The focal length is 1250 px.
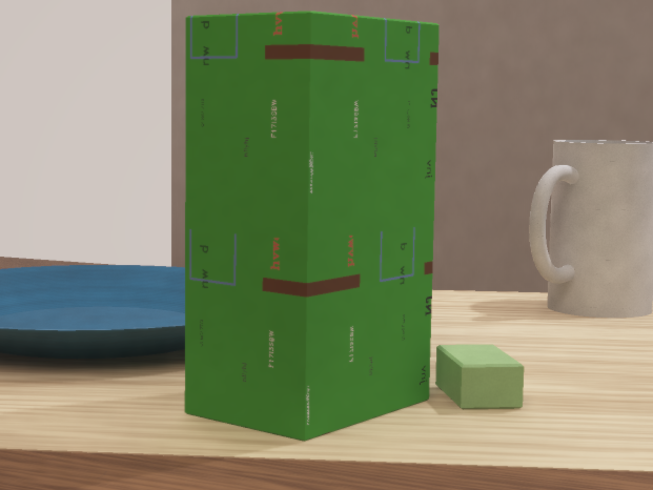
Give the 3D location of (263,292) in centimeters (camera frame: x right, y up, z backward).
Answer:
(-2.5, -1.9, -50.0)

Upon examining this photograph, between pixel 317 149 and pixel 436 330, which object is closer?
pixel 317 149

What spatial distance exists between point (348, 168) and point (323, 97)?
0.109 ft

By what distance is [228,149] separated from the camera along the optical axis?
19.86 inches

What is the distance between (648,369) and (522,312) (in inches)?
6.62

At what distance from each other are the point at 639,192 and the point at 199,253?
1.196ft

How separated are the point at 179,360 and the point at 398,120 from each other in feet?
0.63

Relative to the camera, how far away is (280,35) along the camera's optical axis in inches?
19.03

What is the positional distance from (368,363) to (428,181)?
86 millimetres

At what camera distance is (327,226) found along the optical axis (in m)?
0.49

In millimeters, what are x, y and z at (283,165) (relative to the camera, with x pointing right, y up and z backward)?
(-17, 31, -488)

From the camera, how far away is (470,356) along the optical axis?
1.848ft

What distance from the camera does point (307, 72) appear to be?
0.48 m

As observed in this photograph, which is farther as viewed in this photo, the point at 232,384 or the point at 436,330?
the point at 436,330

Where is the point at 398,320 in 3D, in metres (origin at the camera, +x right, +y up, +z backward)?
(0.031, -0.032, -0.539)

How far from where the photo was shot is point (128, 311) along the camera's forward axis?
757 mm

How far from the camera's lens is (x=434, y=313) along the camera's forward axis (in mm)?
792

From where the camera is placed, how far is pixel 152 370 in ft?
2.02

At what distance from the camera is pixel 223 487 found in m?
0.44
